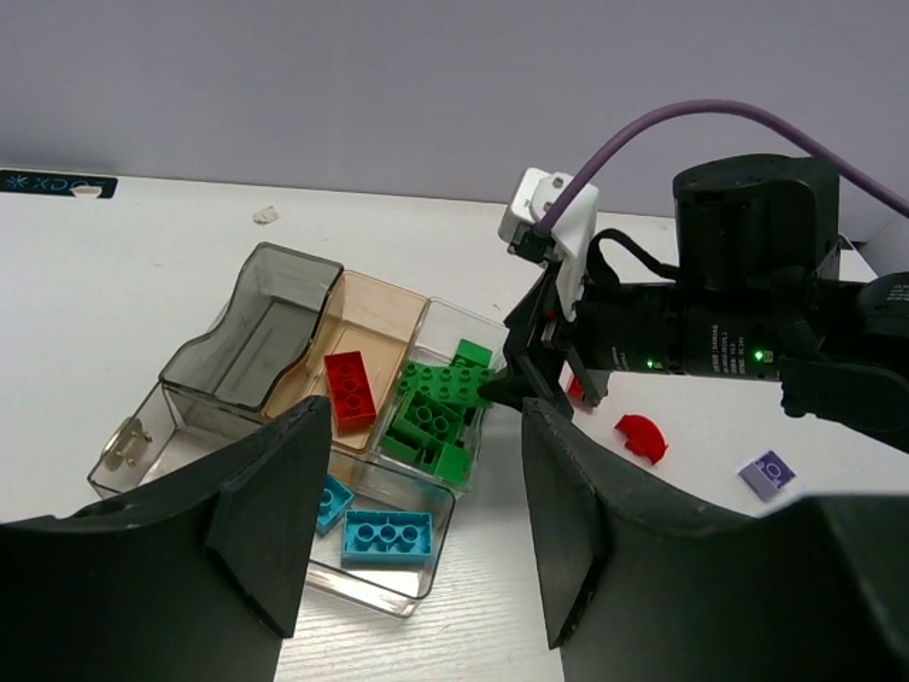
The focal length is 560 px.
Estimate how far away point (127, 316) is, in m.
0.495
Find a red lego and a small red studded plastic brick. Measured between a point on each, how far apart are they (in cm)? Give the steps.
Red lego: at (645, 441), depth: about 50.6 cm
Small red studded plastic brick: at (348, 382), depth: about 47.1 cm
Gap across the image: about 26.9 cm
Depth gap = 50.6 - 47.1 = 3.5 cm
Straight-line distance = sqrt(gap across the image^2 + depth gap^2) = sqrt(26.9^2 + 3.5^2) = 27.1 cm
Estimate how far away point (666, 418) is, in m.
0.547
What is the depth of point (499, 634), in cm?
39.8
